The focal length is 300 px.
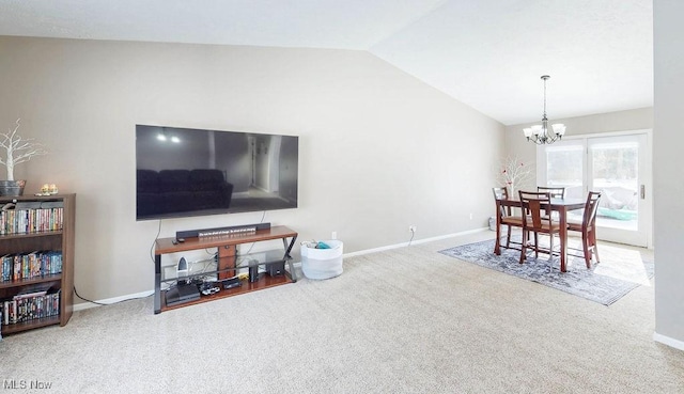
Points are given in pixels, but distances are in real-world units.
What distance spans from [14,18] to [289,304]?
300 cm

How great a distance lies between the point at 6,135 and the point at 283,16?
248 centimetres

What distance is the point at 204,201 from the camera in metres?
2.97

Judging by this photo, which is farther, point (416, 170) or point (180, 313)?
point (416, 170)

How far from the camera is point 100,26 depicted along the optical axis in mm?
2402

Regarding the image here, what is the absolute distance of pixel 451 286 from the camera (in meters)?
3.13

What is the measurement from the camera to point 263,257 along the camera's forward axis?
11.3 ft

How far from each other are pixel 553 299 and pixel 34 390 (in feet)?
12.7

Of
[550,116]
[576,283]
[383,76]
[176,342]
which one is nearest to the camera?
[176,342]

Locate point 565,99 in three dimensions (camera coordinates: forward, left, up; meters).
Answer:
(4.68, -3.54, 1.54)

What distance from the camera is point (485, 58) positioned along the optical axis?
3863 mm

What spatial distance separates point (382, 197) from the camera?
176 inches

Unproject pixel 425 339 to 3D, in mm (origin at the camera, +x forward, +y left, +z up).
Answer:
(2152, -610, -1033)

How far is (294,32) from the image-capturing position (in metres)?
3.14

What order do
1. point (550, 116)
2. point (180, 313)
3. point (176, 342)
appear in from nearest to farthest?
point (176, 342)
point (180, 313)
point (550, 116)

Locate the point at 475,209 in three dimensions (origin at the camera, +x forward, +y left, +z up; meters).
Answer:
(5.89, -2.65, -0.26)

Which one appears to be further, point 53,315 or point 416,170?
point 416,170

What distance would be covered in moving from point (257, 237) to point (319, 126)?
65.9 inches

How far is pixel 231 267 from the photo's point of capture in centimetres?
314

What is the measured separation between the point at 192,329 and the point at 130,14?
8.17ft

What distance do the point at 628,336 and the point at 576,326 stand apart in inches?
11.8

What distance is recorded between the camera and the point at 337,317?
8.14 feet
